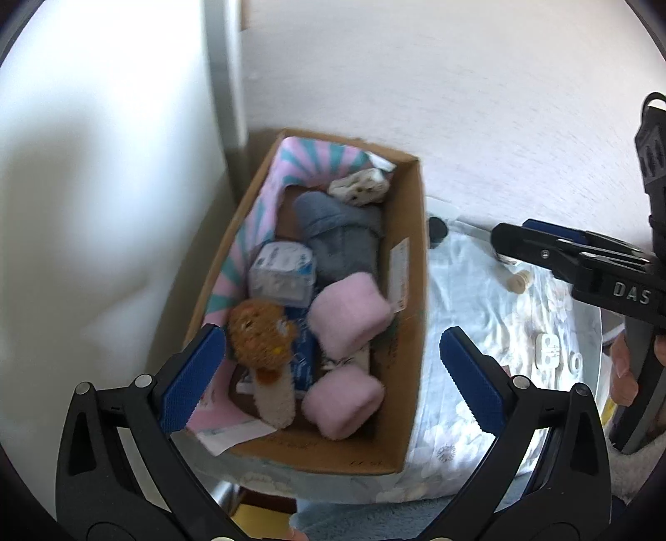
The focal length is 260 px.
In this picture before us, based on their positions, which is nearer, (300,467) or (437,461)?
(300,467)

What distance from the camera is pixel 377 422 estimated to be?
0.22 metres

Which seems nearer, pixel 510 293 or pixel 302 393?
pixel 302 393

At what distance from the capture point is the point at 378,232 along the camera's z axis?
0.982 feet

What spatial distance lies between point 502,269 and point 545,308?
0.445 feet

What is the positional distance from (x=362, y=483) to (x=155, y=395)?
26.2cm

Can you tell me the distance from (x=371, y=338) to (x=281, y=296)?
97 mm

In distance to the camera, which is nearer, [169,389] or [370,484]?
[169,389]

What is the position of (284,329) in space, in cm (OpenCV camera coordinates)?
(-4.3, 4.9, 22.4)

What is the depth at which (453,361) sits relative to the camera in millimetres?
91

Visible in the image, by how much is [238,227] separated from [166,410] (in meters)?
0.19

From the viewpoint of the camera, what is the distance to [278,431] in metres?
0.21

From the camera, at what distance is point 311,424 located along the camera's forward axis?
0.772 ft

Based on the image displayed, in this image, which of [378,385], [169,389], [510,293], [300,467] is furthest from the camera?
[510,293]

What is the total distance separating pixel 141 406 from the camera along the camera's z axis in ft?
0.18

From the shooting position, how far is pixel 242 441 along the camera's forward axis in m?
0.17

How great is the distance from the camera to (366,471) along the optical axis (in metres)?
0.16

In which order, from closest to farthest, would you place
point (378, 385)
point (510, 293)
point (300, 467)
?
point (300, 467)
point (378, 385)
point (510, 293)

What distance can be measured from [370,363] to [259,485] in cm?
18.9

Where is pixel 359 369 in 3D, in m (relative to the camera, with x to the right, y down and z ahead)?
(0.028, 0.093, 0.238)

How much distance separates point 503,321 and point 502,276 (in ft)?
0.25

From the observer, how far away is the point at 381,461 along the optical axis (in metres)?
0.17

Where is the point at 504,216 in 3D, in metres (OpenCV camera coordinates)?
(0.289, -0.097, 0.350)
